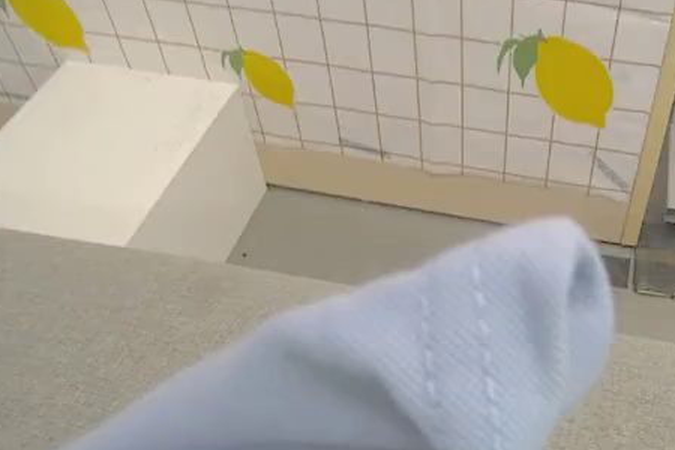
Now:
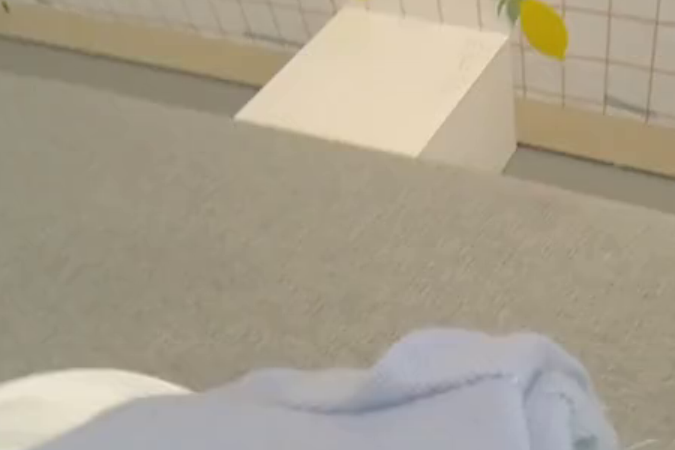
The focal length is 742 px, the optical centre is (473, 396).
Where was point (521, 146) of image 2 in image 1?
[271, 187]
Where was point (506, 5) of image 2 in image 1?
[229, 57]
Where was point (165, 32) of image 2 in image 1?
out of view
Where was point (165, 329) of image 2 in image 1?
out of view
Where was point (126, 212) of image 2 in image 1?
out of view
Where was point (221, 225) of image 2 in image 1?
out of view
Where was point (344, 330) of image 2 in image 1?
out of view
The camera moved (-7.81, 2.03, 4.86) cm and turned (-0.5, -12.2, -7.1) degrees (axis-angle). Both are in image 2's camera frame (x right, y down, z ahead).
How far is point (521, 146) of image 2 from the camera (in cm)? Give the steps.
In image 1: (271, 187)
Lens distortion: small
With the camera's turn undone = (271, 187) rotated by (0.5, 12.2, 7.1) degrees = (460, 173)
Parallax in x = 460 - 521 = -61 px
Pixels from centre = 460 - 473 = -13 px
Depth = (focal length × move right - pixels from centre × move ahead) / parallax = (742 × (-7.81) - (-13) × 4.86) / (-61) = (-5795.02 - (-63.18)) / (-61) = -5731.84 / (-61) = 94.0 cm
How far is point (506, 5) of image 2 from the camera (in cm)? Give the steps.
In image 1: (229, 57)
Lens distortion: small
With the camera's turn undone = (229, 57) rotated by (0.5, 12.2, 7.1) degrees = (436, 46)
Parallax in x = 436 - 506 = -70 px
Pixels from centre = 436 - 473 = -37 px
Depth = (focal length × move right - pixels from centre × move ahead) / parallax = (742 × (-7.81) - (-37) × 4.86) / (-70) = (-5795.02 - (-179.82)) / (-70) = -5615.2 / (-70) = 80.2 cm
